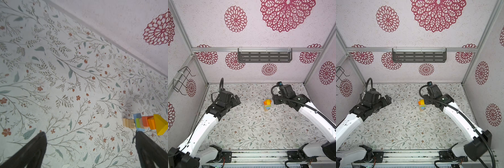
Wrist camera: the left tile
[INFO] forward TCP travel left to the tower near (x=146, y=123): 15.1 cm
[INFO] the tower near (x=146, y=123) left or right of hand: right
